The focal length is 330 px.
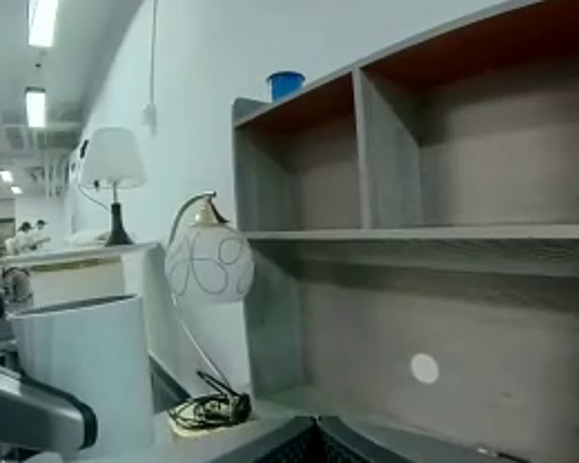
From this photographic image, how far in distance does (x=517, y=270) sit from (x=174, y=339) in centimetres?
140.7

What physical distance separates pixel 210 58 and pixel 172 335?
3.693 feet

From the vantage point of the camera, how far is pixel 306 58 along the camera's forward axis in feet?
2.21

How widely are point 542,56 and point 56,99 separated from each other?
14.831ft

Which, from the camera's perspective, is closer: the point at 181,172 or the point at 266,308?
the point at 266,308

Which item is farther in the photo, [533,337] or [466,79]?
[466,79]

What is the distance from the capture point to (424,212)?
0.47 metres

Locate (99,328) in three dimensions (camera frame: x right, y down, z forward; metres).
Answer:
(-0.102, 0.049, 0.164)

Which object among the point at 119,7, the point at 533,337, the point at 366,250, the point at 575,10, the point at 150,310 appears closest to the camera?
the point at 575,10

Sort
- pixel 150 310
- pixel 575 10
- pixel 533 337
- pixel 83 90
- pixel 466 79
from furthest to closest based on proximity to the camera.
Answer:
pixel 83 90 > pixel 150 310 > pixel 466 79 > pixel 533 337 > pixel 575 10

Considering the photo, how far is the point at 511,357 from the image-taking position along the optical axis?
1.225 ft

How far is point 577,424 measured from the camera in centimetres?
29.6

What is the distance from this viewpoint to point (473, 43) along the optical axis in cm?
31.9

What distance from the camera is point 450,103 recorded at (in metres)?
0.43

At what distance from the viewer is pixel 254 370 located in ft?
2.11

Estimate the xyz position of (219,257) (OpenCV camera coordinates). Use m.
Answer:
(-0.095, 0.034, 0.451)

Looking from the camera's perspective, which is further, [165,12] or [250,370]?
[165,12]

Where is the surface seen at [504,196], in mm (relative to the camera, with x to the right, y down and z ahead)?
(272, -48, 381)

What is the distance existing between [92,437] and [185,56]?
1294 millimetres

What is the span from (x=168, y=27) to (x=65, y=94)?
2.98 metres

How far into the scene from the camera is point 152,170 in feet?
4.90

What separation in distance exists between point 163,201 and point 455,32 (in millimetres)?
1286

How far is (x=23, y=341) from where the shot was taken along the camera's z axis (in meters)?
0.16
